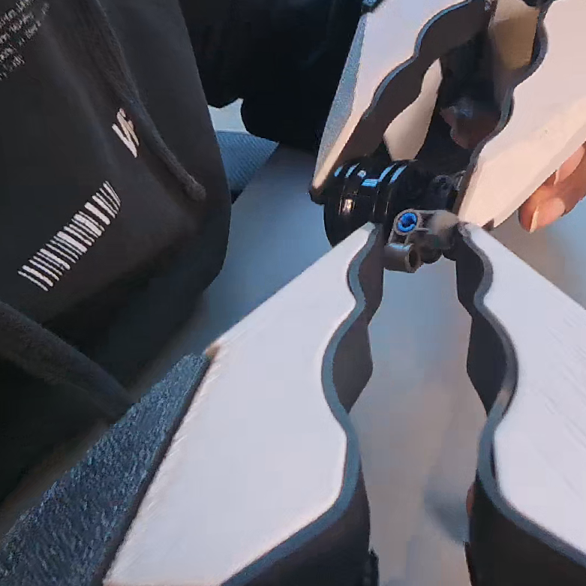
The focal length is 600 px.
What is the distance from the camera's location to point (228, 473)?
0.08 metres

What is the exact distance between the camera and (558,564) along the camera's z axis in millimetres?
62

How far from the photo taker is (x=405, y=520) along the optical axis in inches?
7.84

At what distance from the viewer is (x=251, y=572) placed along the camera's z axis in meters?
0.07

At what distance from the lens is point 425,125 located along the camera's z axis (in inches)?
8.63

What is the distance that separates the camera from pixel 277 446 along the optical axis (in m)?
0.08

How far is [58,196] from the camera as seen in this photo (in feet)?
0.74
